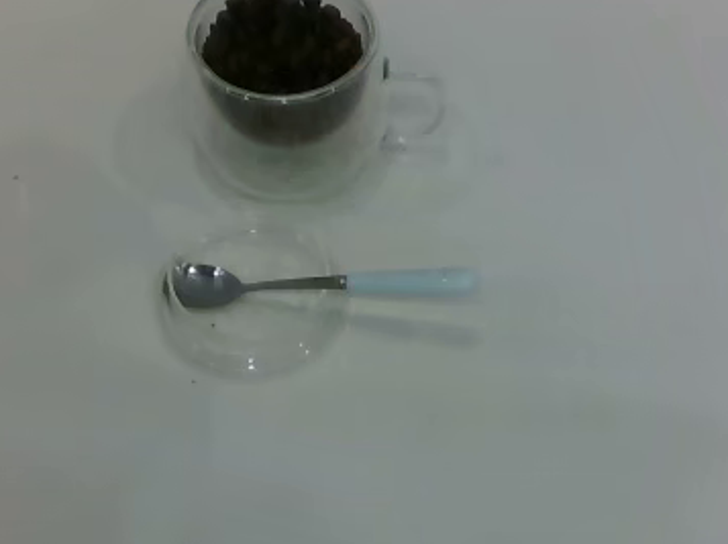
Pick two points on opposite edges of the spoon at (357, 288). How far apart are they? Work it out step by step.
Real size ≈ 14.4 cm
Opposite edges: (164, 285), (474, 290)
Apparent size = √((474 - 164)² + (290 - 285)²) = 310 px
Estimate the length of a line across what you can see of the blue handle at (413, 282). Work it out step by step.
Real size ≈ 6.1 cm
Opposite edges: (347, 282), (478, 282)
Apparent size = 478 - 347 = 131 px
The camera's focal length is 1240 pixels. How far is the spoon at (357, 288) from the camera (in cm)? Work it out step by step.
Depth = focal length × real size / apparent size = 1240 × 14.4 / 310 = 57.6 cm
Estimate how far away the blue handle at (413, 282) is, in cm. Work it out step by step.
Depth = focal length × real size / apparent size = 1240 × 6.1 / 131 = 57.7 cm
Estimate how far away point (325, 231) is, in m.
0.59
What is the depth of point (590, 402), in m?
0.55
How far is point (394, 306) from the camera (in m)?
0.57
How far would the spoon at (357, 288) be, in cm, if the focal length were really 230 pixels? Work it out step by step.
Depth = focal length × real size / apparent size = 230 × 14.4 / 310 = 10.7 cm
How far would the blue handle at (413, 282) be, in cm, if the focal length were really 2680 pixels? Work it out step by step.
Depth = focal length × real size / apparent size = 2680 × 6.1 / 131 = 124.8 cm
